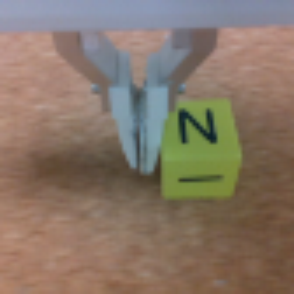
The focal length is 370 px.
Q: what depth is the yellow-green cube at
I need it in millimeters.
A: 172 millimetres.
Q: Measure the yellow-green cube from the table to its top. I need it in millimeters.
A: 36 millimetres.
